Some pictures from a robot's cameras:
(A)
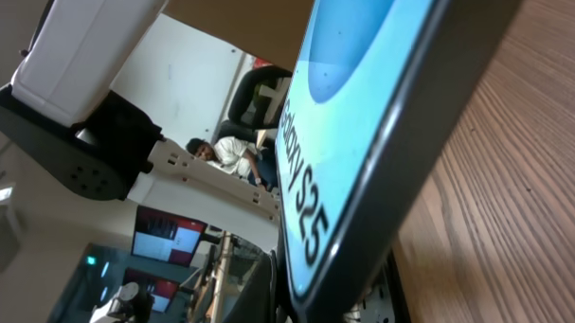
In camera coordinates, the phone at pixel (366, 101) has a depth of 3.9 centimeters.
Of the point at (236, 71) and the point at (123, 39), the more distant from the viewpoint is the point at (236, 71).
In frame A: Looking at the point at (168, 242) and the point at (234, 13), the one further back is the point at (168, 242).
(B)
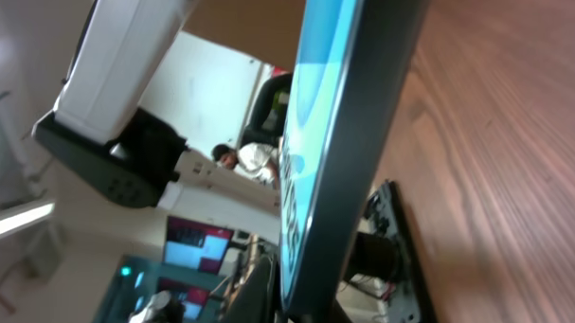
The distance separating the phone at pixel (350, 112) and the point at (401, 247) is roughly 45.8 centimeters.
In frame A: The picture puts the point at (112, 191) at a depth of 29.4 centimeters.
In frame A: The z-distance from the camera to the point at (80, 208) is 350.8 centimeters.
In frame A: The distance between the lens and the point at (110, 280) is 355.5 centimeters.
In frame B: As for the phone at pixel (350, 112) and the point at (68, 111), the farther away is the point at (68, 111).
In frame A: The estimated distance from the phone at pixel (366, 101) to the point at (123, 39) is 24.5 centimeters.
